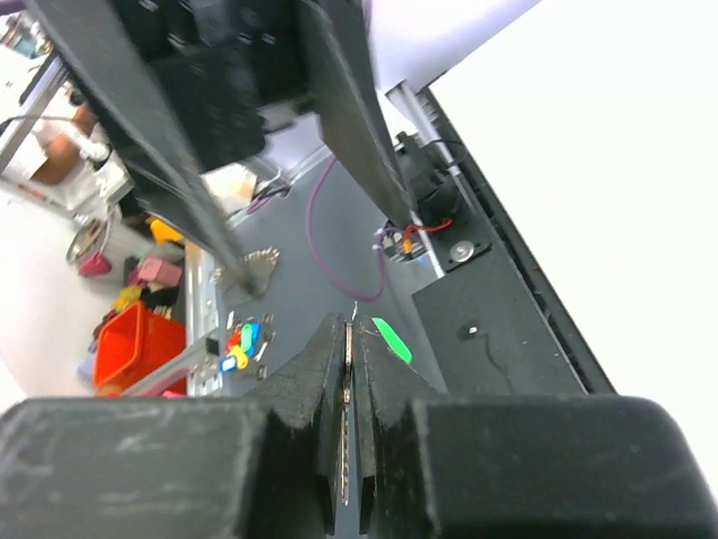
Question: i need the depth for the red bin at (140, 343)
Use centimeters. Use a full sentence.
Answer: The z-distance from the camera to the red bin at (140, 343) is 178.1 centimeters.

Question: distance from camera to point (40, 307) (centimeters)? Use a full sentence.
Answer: From where the picture was taken, point (40, 307) is about 221.7 centimeters away.

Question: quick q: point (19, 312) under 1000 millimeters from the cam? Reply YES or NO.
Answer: NO

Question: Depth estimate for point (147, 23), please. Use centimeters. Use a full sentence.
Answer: The camera is separated from point (147, 23) by 15.8 centimeters.

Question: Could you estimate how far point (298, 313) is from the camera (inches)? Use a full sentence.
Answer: Seen from the camera, point (298, 313) lies at a depth of 27.7 inches.

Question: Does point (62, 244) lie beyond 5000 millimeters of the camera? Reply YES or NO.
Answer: NO

